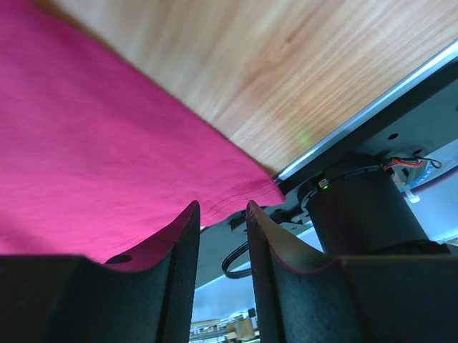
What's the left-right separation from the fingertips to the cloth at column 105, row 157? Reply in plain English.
Should be 63 mm left.
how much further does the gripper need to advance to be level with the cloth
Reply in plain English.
Approximately 20 mm.
